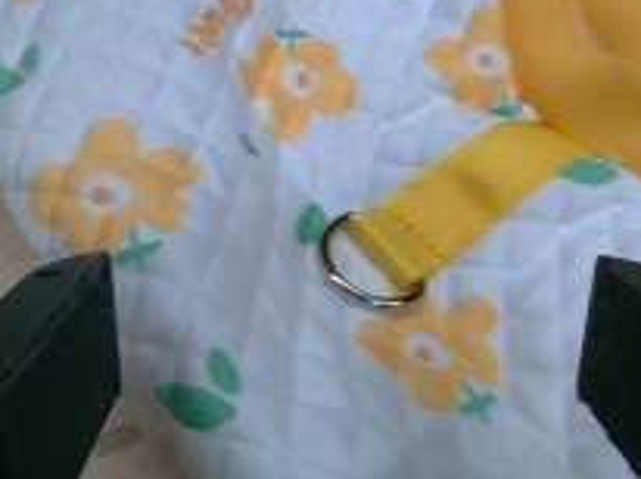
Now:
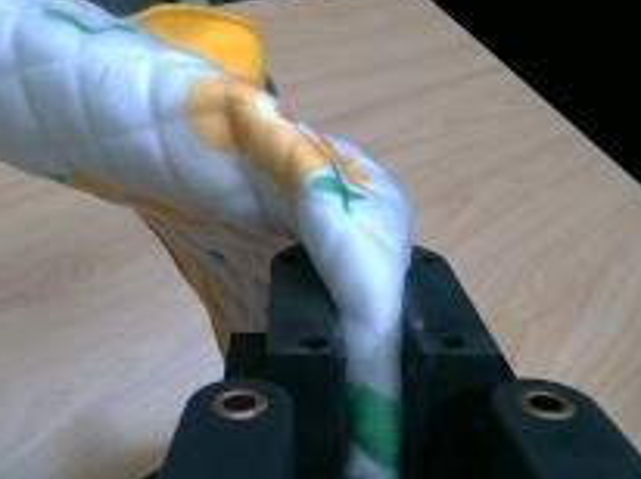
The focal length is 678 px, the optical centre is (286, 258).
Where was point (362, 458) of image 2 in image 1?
moved
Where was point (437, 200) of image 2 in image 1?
out of view
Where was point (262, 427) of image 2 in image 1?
on the gripper
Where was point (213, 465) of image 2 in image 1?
on the gripper
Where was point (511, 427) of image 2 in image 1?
on the gripper
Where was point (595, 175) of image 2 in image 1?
out of view
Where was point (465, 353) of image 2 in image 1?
on the gripper
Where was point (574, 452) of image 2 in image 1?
on the gripper
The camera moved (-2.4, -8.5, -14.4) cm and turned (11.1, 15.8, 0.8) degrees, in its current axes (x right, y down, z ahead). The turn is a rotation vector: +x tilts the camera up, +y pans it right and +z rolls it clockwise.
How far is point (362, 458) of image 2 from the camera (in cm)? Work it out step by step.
In image 1: it moved, so can't triangulate
Estimated depth ≈ 8.5 cm
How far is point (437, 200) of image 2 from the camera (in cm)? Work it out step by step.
In image 1: out of view, so can't triangulate
Estimated depth ≈ 45.2 cm
